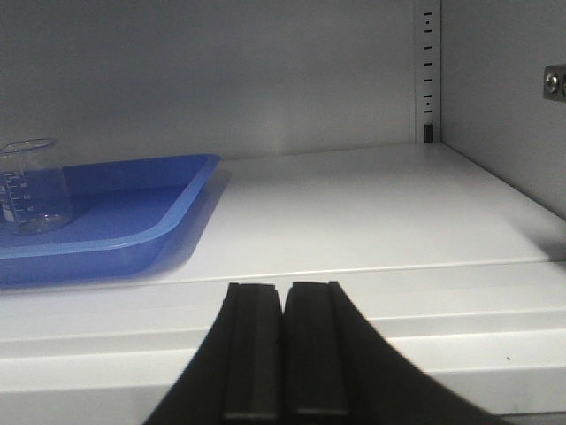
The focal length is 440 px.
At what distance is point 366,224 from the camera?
34.0cm

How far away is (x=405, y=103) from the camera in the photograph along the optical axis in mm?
594

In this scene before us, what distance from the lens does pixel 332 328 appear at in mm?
92

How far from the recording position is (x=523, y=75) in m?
0.362

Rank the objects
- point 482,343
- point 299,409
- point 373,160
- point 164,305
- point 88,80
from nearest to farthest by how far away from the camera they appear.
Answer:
1. point 299,409
2. point 482,343
3. point 164,305
4. point 373,160
5. point 88,80

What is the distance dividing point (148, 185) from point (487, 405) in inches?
15.86

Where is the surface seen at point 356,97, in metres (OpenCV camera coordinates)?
(0.100, -0.137, 0.595)

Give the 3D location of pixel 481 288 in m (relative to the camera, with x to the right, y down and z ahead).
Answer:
(0.107, 0.048, 0.238)

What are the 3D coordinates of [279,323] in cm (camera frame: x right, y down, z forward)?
(-0.1, 2.7, 9.4)

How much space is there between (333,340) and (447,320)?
0.487ft

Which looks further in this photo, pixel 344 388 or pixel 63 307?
pixel 63 307

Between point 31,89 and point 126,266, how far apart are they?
1.493 ft

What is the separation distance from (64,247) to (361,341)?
9.32 inches

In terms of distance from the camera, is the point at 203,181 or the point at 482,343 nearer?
the point at 482,343

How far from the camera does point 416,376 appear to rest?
71 millimetres

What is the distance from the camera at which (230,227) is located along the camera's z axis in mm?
363

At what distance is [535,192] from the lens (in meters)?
0.355

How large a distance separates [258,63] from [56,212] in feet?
1.052

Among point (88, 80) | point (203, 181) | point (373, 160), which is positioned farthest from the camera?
point (88, 80)

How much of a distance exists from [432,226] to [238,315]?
10.16 inches

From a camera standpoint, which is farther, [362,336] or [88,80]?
[88,80]

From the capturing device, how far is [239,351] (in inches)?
3.25

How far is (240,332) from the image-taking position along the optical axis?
3.50 inches
